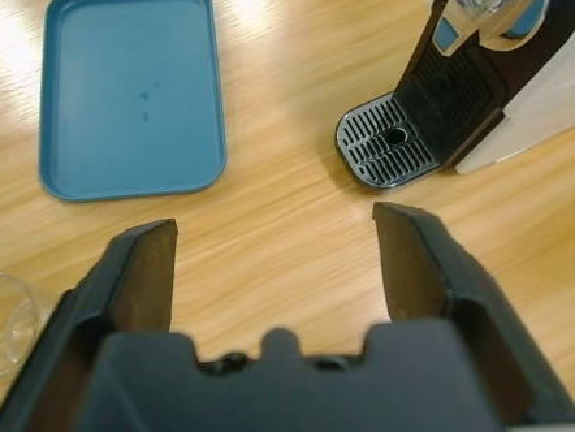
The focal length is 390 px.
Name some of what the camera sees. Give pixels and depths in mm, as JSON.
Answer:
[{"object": "drip grate", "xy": [388, 142], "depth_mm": 353}]

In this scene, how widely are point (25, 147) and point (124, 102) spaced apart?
0.101 m

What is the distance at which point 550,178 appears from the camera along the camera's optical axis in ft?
1.231

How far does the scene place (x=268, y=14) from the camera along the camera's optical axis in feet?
1.378

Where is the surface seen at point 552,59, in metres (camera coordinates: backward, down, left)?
(-0.221, -0.084, -0.143)

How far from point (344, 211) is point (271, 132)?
10.3 cm

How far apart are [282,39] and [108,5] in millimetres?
184

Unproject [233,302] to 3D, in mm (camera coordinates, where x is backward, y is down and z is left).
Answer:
(-323, 74, 46)

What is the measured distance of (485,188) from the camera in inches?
14.53

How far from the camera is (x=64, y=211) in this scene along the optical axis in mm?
341

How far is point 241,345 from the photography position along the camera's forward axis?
1.021ft

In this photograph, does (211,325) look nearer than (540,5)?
No

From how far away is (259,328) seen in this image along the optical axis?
316 mm

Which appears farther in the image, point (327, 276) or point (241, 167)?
point (241, 167)

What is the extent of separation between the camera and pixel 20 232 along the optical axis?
1.091 feet

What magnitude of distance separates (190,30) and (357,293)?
12.19 inches

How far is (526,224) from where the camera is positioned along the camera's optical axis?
0.359 meters

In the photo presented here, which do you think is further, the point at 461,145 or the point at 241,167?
the point at 241,167
